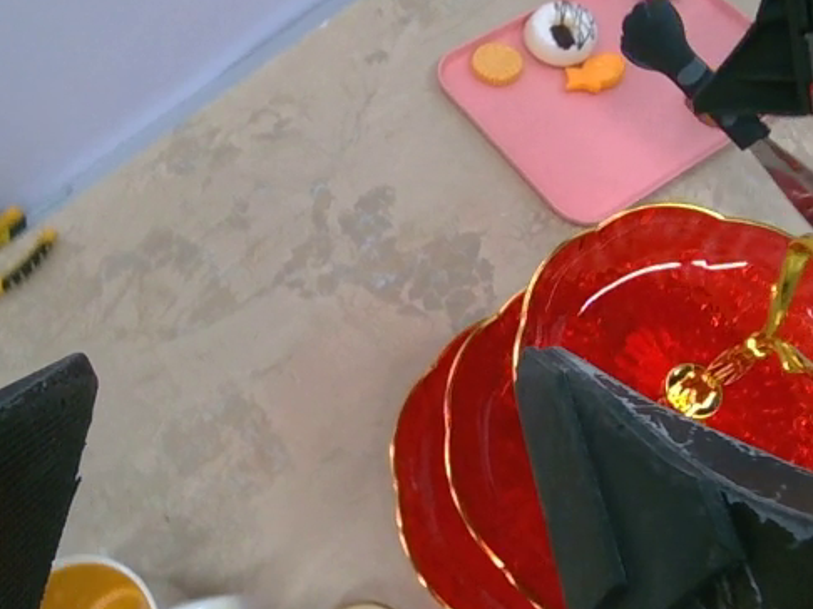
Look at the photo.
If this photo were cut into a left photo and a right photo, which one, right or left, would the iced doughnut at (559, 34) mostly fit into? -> Right
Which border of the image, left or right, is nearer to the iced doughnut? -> Right
